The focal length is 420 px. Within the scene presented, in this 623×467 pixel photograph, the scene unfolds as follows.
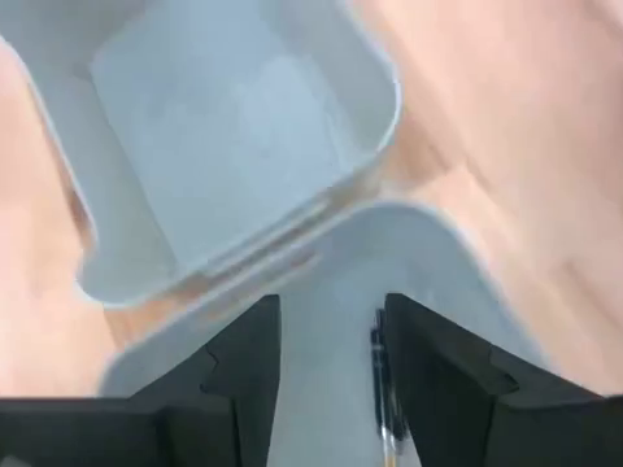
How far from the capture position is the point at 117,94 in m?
0.255

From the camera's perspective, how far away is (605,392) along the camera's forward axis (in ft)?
0.610

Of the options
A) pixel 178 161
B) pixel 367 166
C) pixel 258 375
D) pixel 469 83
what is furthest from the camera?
pixel 178 161

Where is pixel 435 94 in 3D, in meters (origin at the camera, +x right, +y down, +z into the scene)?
(0.063, -0.072, 0.220)

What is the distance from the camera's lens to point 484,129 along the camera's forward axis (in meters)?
0.212

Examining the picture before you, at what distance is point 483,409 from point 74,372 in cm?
24.4

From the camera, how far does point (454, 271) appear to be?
0.149m

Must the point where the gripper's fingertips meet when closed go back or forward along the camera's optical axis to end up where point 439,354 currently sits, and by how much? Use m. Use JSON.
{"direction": "back", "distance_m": 0.035}

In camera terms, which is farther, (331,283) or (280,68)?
(280,68)

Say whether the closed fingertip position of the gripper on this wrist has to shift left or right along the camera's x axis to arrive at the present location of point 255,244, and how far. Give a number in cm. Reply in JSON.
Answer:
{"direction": "left", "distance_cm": 2.4}

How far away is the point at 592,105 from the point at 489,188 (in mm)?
61

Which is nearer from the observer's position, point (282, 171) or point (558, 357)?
point (558, 357)

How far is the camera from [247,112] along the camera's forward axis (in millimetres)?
237

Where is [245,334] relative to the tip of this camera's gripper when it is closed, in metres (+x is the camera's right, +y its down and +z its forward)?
(-0.018, 0.000, -0.030)

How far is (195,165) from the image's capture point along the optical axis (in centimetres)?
23.9

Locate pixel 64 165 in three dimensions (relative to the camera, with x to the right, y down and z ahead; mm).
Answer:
(-157, -43, 259)

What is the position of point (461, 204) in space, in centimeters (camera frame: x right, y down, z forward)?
(7.3, -1.4, 20.9)

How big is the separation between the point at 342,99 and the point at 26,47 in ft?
0.549

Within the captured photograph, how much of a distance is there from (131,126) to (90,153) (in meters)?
0.040

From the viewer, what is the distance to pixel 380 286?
0.673 ft

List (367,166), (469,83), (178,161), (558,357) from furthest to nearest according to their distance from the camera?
(178,161) > (469,83) > (558,357) > (367,166)

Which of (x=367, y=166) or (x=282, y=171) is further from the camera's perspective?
(x=282, y=171)

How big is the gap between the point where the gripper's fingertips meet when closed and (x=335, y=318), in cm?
10.1

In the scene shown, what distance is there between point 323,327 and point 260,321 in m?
0.126

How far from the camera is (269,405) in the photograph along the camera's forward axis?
0.085m

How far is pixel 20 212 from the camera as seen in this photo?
0.260m

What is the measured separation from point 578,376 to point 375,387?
3.47 inches
